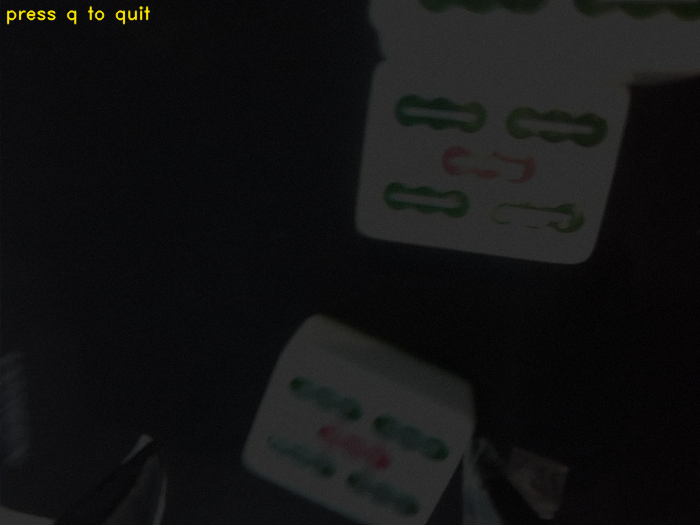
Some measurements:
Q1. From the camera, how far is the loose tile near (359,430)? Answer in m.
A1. 0.109

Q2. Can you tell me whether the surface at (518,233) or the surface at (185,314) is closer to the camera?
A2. surface at (518,233)

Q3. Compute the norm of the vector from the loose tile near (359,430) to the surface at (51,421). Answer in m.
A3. 0.104

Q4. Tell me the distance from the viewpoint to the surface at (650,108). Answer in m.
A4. 0.102

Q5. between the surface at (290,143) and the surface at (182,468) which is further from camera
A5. surface at (182,468)

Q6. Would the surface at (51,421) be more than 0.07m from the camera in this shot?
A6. yep

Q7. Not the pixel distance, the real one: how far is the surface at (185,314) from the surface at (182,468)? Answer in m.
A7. 0.049

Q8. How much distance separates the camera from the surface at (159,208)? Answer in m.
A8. 0.128

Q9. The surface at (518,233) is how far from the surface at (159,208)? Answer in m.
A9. 0.089

